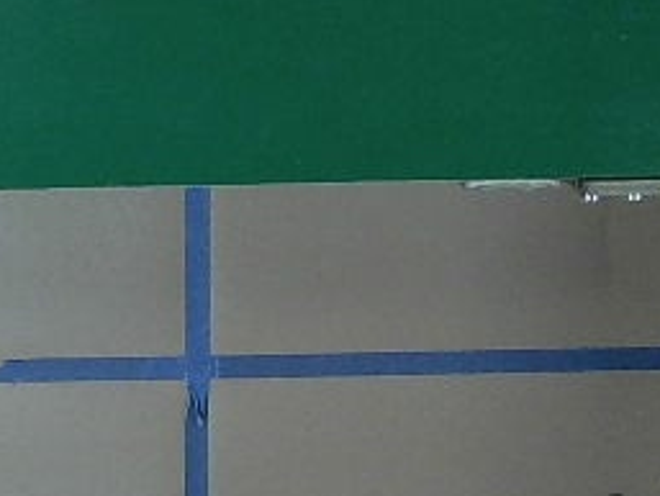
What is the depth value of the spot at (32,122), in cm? 38.7cm
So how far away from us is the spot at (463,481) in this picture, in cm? 52.4cm
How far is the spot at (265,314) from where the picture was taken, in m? 0.492m
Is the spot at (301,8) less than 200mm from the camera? No
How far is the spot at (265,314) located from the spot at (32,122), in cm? 14.5cm
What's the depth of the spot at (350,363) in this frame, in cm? 50.2cm
